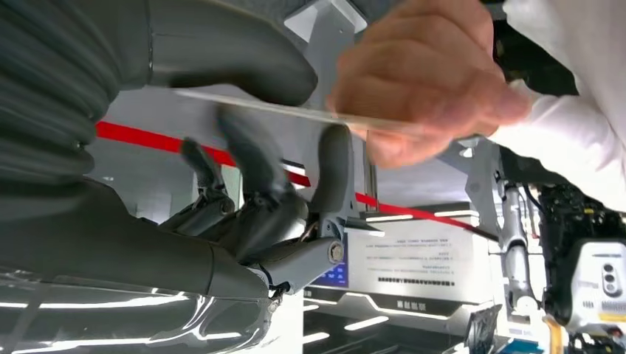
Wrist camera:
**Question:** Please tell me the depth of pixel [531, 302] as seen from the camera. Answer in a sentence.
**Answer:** The picture puts pixel [531, 302] at a depth of 1.5m.

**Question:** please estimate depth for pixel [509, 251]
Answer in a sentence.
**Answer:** The distance between the lens and pixel [509, 251] is 1.6m.

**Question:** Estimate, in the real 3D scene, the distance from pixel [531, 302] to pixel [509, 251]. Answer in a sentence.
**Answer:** distance from pixel [531, 302] to pixel [509, 251] is roughly 0.2m

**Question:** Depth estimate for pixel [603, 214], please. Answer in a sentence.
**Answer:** In this image, the depth of pixel [603, 214] is roughly 1.4m.

